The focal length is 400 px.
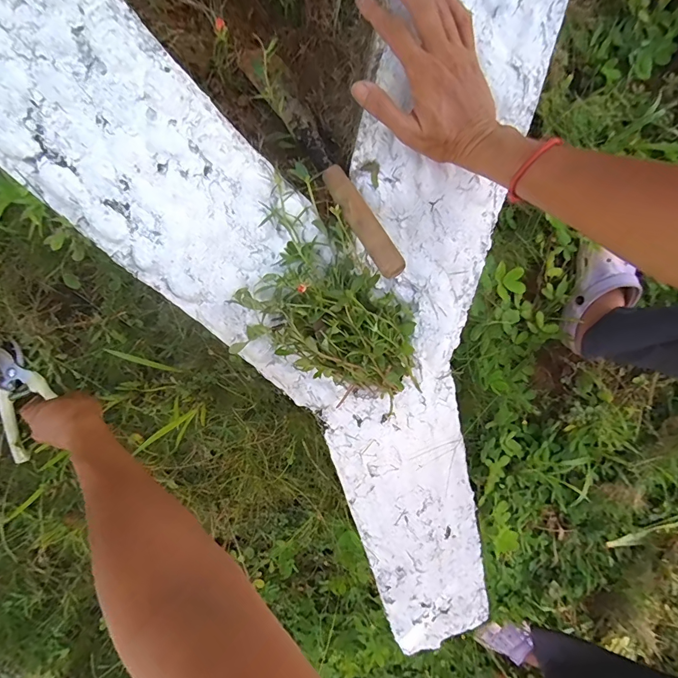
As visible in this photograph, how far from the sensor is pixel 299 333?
15.81 inches

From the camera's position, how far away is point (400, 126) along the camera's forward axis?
0.35 meters

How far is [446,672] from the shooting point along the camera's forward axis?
96.5 cm

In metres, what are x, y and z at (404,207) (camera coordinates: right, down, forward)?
(0.065, -0.131, 0.405)

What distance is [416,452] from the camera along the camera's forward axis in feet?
1.77

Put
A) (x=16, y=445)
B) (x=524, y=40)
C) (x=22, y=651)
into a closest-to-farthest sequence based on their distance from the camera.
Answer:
(x=524, y=40) < (x=16, y=445) < (x=22, y=651)

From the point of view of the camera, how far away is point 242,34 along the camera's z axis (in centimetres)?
45.2

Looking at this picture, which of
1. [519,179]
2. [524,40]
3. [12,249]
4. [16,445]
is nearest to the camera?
[519,179]

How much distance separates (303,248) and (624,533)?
91.6cm

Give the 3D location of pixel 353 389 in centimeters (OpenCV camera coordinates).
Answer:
(1.7, 6.0, 47.9)

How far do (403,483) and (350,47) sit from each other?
0.53 m

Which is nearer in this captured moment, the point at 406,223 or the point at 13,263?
the point at 406,223

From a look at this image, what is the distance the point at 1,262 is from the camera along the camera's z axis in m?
0.49

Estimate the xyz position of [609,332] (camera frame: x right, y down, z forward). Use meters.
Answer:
(0.371, -0.008, 0.553)

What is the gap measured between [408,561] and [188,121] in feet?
2.12

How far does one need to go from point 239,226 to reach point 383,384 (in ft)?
0.75

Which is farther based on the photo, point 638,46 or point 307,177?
point 638,46

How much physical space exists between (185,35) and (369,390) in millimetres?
422

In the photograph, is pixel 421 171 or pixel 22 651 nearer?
pixel 421 171

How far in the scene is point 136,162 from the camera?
1.156ft

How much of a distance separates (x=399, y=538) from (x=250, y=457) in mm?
254

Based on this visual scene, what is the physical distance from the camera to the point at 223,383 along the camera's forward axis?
1.774 feet

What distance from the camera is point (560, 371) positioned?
0.75m
